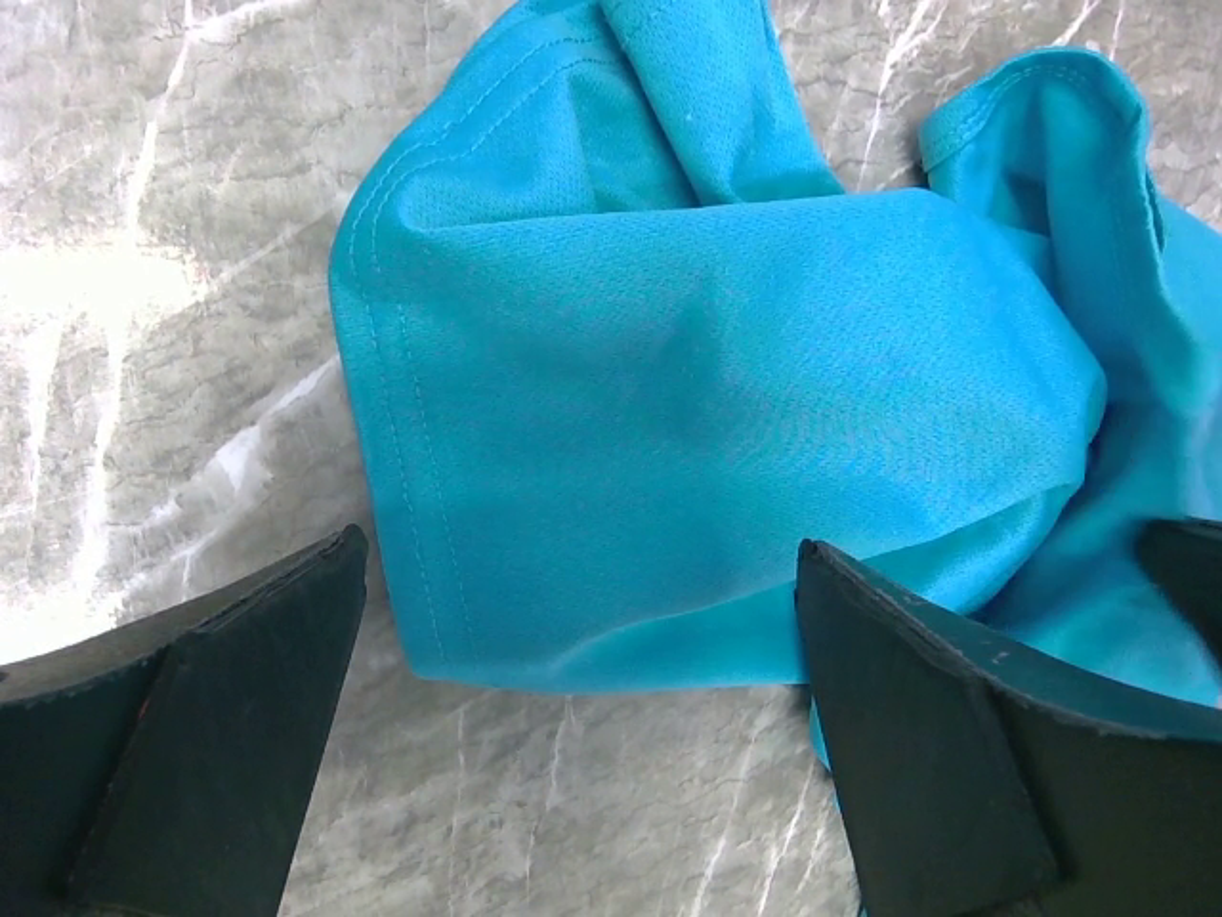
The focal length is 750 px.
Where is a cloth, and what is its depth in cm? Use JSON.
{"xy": [646, 358], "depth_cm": 18.0}
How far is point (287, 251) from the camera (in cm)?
17.2
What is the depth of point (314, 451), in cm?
17.9
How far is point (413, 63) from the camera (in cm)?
17.8
